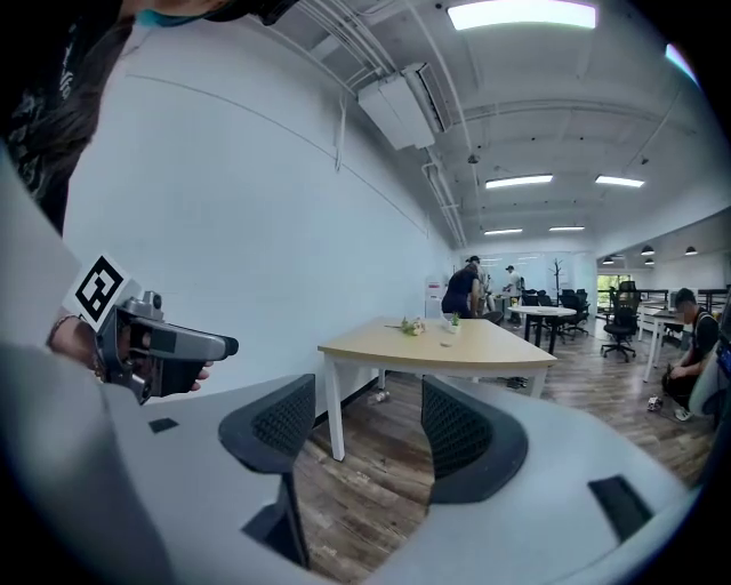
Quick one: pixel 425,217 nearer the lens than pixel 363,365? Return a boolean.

false

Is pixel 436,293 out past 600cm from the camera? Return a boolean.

false

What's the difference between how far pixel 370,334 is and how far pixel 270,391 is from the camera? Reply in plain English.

Around 96cm, I think.

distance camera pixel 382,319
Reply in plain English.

155cm.

